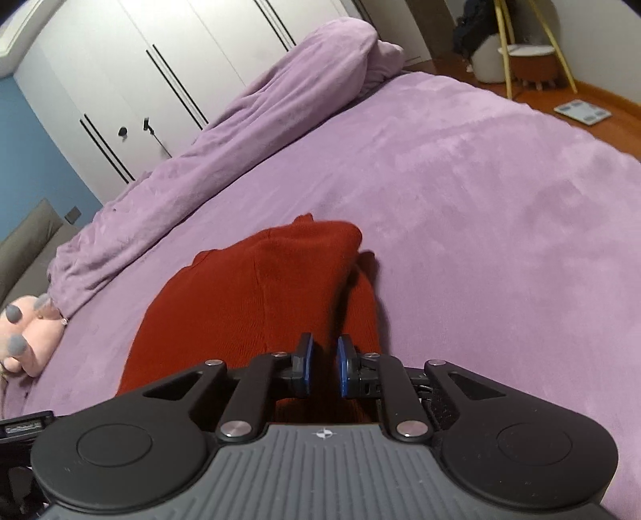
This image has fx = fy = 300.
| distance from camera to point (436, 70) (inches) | 90.3 |
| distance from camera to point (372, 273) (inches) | 8.8 |
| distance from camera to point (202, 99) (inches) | 65.7 |
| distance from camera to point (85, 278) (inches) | 30.2 |
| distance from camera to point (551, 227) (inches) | 6.3 |
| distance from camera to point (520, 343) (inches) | 5.0 |
